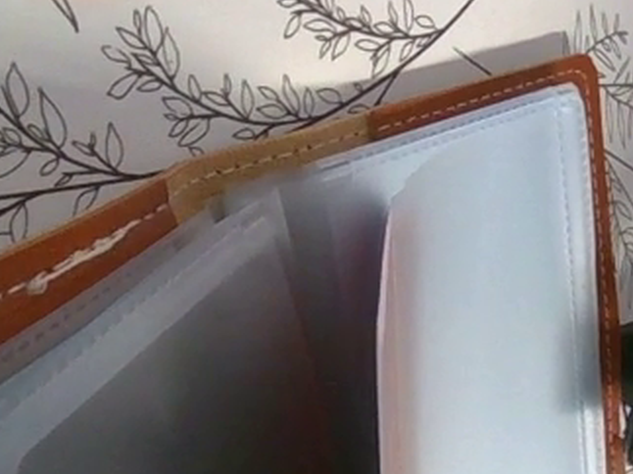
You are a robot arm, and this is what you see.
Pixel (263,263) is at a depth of 12.4 cm.
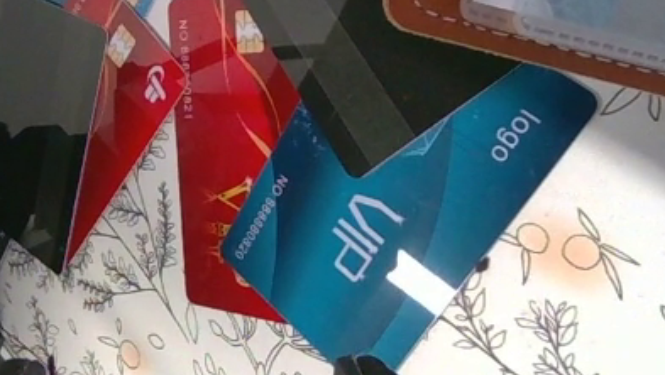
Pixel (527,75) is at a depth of 14.9 cm.
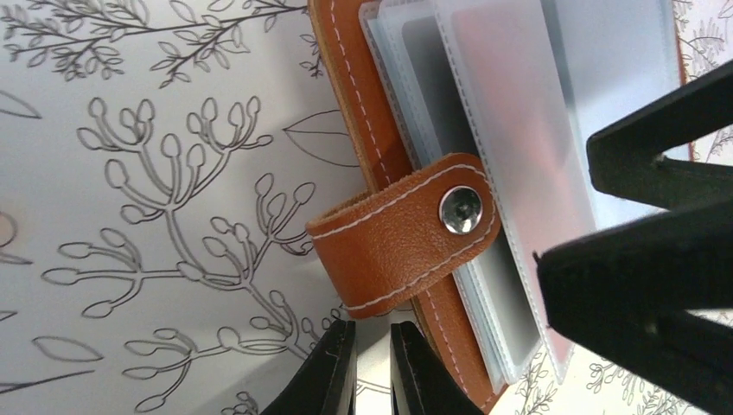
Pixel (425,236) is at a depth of 7.2 cm.
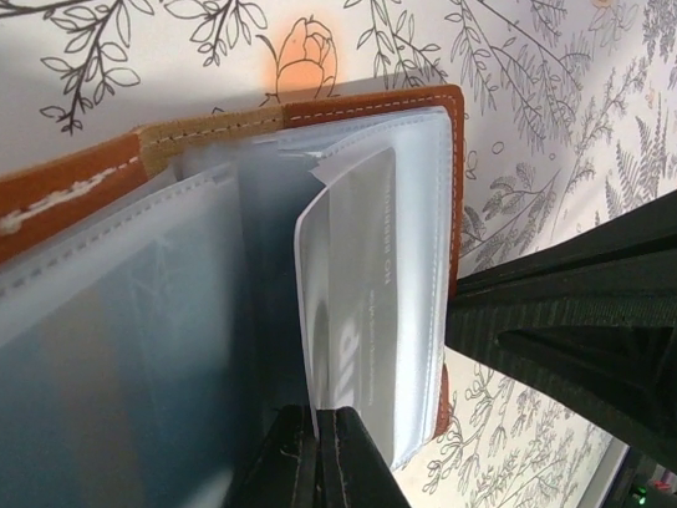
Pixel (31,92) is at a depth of 6.8 cm.
